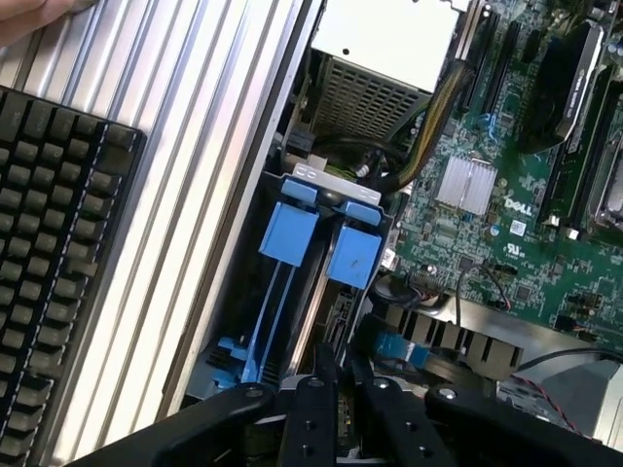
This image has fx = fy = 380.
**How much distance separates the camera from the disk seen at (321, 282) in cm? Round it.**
19 centimetres

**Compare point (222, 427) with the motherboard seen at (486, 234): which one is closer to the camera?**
Point (222, 427)

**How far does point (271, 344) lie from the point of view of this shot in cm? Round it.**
22 centimetres

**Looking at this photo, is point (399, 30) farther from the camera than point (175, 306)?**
Nope

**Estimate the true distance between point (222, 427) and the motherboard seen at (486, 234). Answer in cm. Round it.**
31 centimetres

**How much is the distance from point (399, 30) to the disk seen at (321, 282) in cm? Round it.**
13 centimetres

